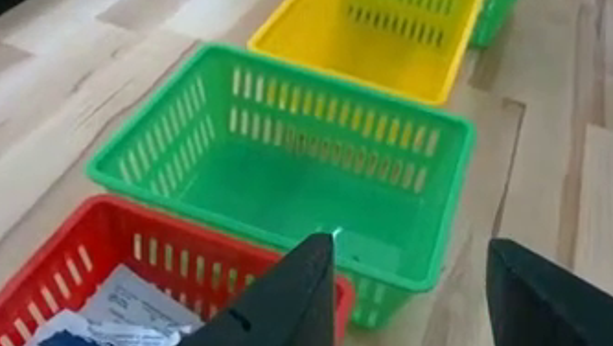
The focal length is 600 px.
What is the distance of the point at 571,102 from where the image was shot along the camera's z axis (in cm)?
41.5

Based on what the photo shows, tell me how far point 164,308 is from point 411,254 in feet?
0.376

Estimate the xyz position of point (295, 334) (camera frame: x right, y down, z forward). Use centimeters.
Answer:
(-0.1, 1.8, 6.9)

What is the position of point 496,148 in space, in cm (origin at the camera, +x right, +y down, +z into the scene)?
(12.2, -1.6, 37.3)

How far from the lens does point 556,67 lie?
1.462 ft

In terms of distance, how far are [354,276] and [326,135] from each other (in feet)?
0.381

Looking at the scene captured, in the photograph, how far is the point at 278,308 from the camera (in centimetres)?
7.6

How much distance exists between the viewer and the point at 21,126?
0.355m

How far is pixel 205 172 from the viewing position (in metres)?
0.335

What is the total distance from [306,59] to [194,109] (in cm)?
11.1

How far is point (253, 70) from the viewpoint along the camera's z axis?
32.5cm

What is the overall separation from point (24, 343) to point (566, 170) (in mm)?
305

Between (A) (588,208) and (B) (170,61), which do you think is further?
(B) (170,61)

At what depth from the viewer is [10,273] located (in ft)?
0.938

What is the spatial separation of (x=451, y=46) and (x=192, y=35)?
0.185 m

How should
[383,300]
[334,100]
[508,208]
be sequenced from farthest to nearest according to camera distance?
[508,208] > [334,100] > [383,300]

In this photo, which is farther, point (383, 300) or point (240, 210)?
point (240, 210)

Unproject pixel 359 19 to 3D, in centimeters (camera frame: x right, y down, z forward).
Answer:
(4.1, -11.6, 44.6)

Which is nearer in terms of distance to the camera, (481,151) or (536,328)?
(536,328)

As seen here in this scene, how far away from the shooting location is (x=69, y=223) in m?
0.236

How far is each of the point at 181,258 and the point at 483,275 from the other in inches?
6.02

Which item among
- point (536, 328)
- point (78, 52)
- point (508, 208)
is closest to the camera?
point (536, 328)

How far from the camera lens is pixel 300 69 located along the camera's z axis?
315 mm
